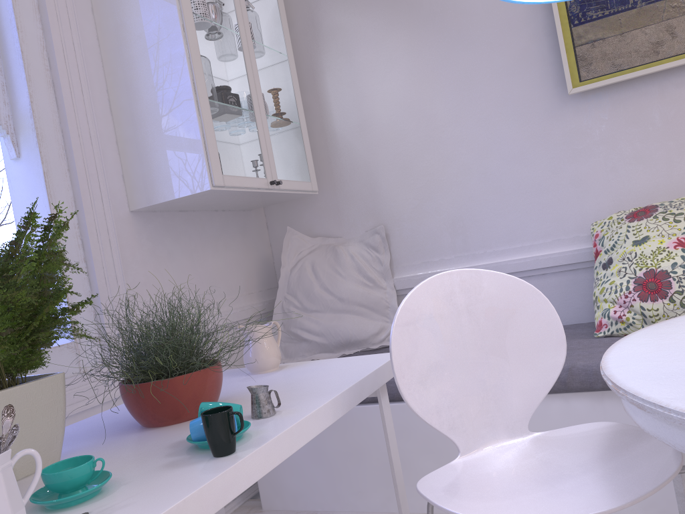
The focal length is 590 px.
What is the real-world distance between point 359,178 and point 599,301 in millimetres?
1247

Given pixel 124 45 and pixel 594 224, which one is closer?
pixel 124 45

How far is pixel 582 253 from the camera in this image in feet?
8.01

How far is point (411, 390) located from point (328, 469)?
1.09 meters

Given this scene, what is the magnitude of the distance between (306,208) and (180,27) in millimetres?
1137

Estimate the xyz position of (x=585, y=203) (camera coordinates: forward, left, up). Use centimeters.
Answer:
(244, -100, 22)

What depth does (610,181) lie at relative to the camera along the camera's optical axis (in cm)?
240

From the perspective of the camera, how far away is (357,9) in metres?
2.79

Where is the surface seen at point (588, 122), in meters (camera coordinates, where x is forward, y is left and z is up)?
(2.42, -1.00, 0.55)

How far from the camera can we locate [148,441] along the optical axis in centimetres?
122

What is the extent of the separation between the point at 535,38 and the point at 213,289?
1.74 m

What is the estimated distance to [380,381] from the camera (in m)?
1.54

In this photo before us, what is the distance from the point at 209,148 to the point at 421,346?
45.8 inches

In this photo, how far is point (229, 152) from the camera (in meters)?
2.19

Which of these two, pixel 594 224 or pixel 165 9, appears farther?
pixel 594 224

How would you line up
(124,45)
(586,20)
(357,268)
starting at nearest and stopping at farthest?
1. (124,45)
2. (586,20)
3. (357,268)

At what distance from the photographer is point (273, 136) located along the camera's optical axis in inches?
98.9

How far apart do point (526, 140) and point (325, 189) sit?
97cm

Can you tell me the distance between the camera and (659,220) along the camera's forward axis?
2070 millimetres

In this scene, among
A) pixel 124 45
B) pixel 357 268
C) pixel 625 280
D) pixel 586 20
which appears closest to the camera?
pixel 625 280

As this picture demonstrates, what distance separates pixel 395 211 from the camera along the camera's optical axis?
9.15 feet

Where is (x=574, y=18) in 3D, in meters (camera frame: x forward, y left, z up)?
(2.35, -0.92, 0.94)

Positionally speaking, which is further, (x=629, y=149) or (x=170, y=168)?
(x=629, y=149)
